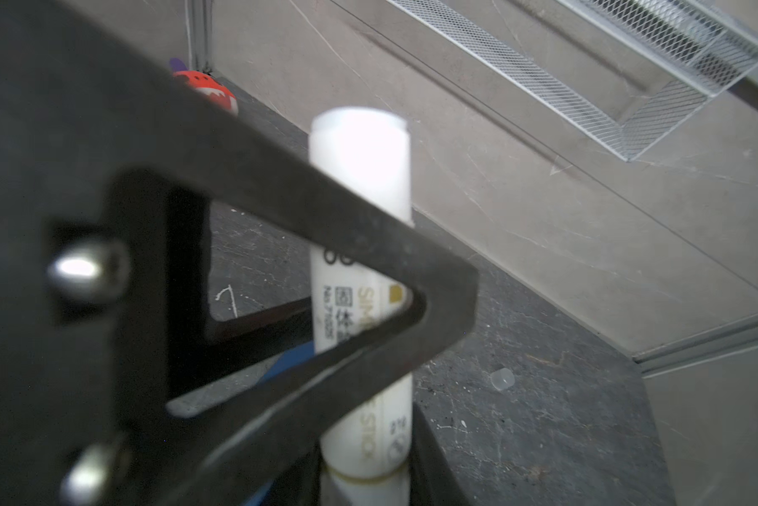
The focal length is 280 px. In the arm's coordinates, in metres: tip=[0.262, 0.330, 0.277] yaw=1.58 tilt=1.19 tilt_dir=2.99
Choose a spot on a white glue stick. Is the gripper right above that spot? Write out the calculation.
White glue stick: pixel (358, 139)
Spot straight below the gripper: (364, 415)
Error right in the picture ≈ -0.028 m
Error up in the picture ≈ 0.032 m
Picture right, in the arm's axes = (cos(yaw), sin(yaw)) = (cos(1.58), sin(1.58)) = (-0.009, 1.000)
Picture up, in the arm's axes = (-sin(yaw), cos(yaw)) = (-1.000, -0.009)
Move = error right × picture right + error up × picture up = -0.028 × (-0.009, 1.000) + 0.032 × (-1.000, -0.009) = (-0.032, -0.028) m
Target = tip + move = (0.262, 0.330) + (-0.032, -0.028) = (0.230, 0.302) m
Distance to move = √((-0.032)² + (-0.028)²) = 0.043 m
Lined up (within 0.02 m)? 0.043 ≥ 0.02, so no
